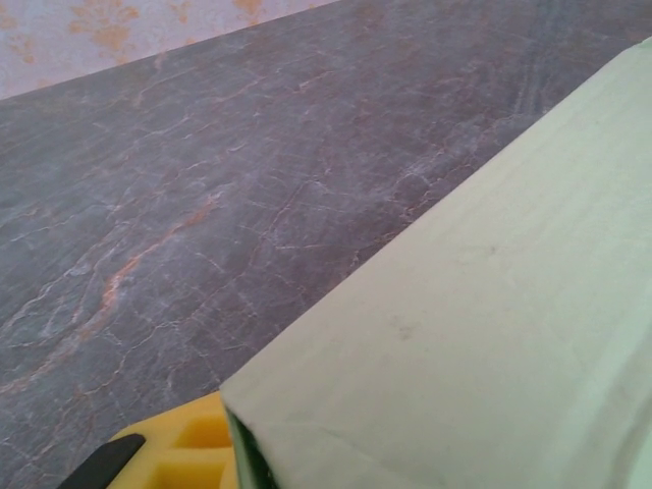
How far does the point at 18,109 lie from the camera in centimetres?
33.9

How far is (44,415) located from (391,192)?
0.643 feet

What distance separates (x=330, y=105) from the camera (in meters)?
0.30

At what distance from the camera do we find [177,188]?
250 millimetres

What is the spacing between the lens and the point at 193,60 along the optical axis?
1.240ft

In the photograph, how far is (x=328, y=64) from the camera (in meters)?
0.35

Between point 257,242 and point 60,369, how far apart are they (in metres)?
0.10

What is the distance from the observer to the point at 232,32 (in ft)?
1.37

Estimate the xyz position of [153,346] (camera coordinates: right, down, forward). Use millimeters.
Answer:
(-74, 45, 177)

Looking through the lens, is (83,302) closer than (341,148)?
Yes

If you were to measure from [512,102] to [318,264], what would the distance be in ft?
0.65

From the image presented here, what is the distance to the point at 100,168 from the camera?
0.887ft

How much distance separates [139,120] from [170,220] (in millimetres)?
127

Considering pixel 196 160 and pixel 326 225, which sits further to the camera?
pixel 196 160

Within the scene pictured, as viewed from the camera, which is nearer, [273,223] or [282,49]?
[273,223]

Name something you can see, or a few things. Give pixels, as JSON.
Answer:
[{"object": "card", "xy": [489, 307]}]

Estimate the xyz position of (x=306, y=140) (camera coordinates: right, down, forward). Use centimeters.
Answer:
(-1.0, -7.2, 27.4)

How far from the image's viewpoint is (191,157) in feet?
0.89
